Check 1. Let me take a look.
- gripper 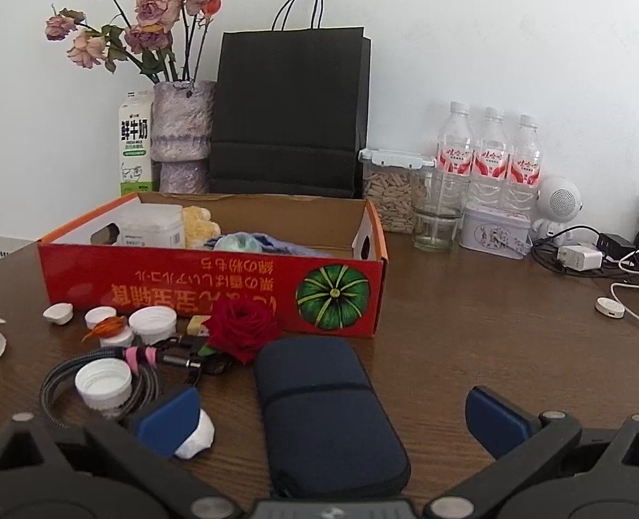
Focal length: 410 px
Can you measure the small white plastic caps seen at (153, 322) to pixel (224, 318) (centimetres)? About 7.0 cm
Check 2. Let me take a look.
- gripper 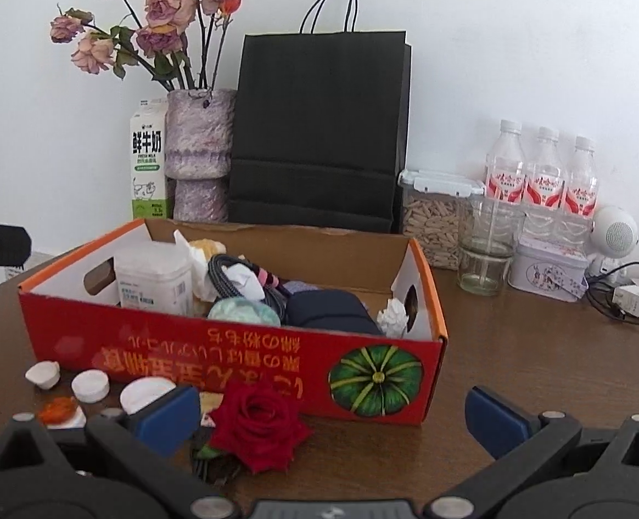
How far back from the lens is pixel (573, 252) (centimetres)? About 48.0 cm
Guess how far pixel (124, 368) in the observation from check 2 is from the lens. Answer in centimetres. About 27.3 cm
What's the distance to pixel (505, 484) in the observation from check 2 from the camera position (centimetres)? About 5.8 cm
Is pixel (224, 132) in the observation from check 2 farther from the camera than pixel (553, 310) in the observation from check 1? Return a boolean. True
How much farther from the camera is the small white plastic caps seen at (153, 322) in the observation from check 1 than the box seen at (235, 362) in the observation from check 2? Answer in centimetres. 5.8 cm
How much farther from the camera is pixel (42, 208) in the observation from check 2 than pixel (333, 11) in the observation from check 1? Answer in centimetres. 30.2 cm
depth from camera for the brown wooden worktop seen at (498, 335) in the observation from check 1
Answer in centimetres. About 35.8 cm
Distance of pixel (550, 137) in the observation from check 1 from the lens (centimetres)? About 63.5 cm
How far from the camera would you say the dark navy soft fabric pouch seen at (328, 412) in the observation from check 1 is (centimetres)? About 21.2 cm
